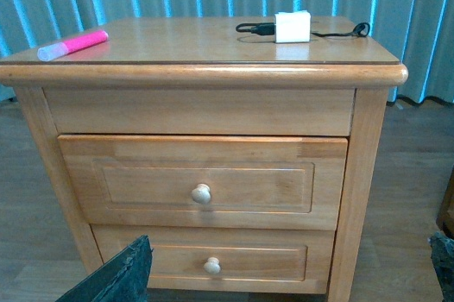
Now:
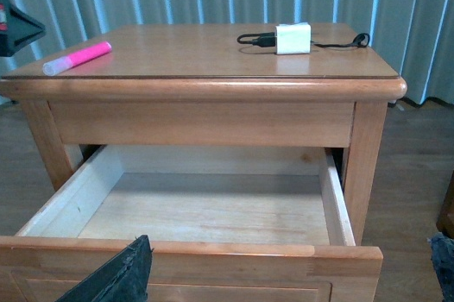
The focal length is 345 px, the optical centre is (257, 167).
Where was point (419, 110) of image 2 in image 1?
[418, 108]
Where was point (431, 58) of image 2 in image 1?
[431, 56]
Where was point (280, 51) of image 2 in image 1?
[279, 39]
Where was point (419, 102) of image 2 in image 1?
[419, 100]
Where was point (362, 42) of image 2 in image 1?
[361, 32]
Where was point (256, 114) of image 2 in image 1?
[255, 101]
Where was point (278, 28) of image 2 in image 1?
[277, 15]
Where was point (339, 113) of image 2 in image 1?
[339, 100]
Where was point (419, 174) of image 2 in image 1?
[419, 171]
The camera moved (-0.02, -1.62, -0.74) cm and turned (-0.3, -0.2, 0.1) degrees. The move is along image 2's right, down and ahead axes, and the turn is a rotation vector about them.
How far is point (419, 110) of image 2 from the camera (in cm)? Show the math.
Same point in image 1: (418, 108)
Lens distortion: small
Without the rotation = (418, 108) rotated by (0.3, 0.2, -0.1) degrees = (420, 106)
Disparity in y = 106 - 110 = -4 px, too small to triangulate
Estimated depth ≈ 151.5 cm
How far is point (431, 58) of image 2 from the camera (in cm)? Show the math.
Same point in image 1: (431, 56)
Lens distortion: small
Without the rotation = (431, 56) rotated by (0.3, 0.2, -0.1) degrees = (433, 53)
Disparity in y = 53 - 58 = -5 px, too small to triangulate
Estimated depth ≈ 144.9 cm
